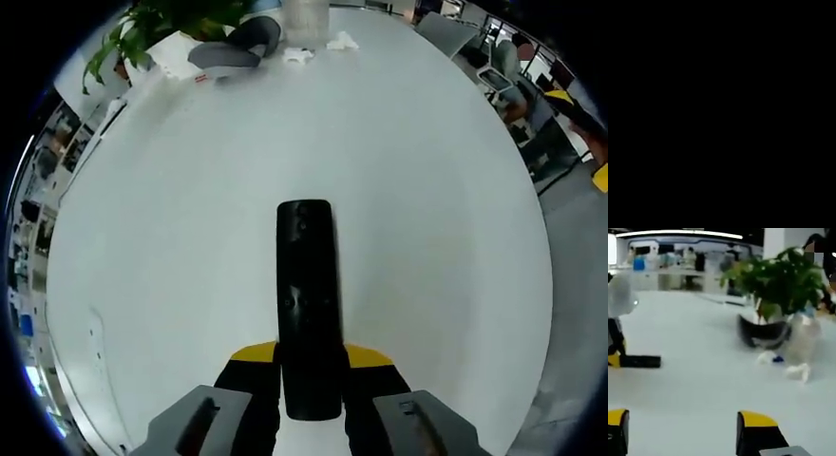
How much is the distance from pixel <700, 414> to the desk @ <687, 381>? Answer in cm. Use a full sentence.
From pixel <700, 414> to the desk @ <687, 381> it is 8.7 cm.
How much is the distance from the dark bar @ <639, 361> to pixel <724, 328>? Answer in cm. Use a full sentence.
From the dark bar @ <639, 361> to pixel <724, 328> it is 34.2 cm.
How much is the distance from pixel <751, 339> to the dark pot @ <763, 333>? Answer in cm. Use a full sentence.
From pixel <751, 339> to the dark pot @ <763, 333> it is 4.3 cm.
